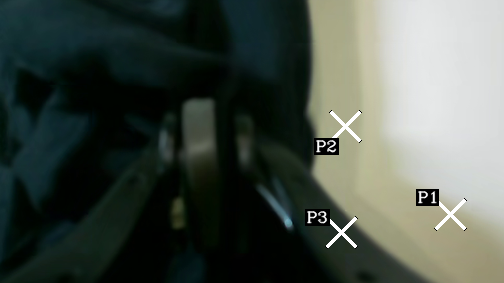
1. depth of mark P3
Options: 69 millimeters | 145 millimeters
69 millimeters
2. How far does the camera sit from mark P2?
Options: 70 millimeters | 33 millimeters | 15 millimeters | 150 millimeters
150 millimeters
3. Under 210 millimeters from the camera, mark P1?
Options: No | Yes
Yes
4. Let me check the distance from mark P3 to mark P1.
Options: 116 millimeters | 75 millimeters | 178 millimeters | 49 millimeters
75 millimeters
